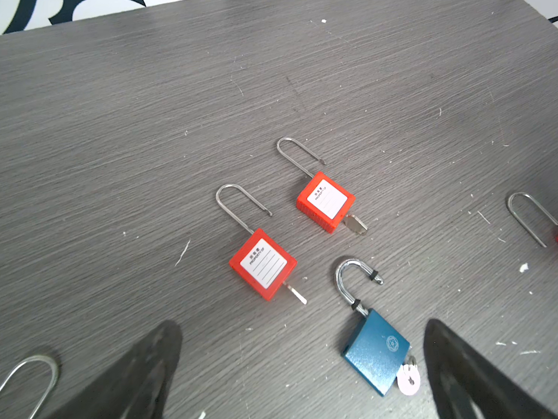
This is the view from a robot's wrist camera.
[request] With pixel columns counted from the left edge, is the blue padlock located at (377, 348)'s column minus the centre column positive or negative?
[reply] Positive.
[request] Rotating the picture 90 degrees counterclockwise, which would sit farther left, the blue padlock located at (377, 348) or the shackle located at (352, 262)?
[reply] The shackle.
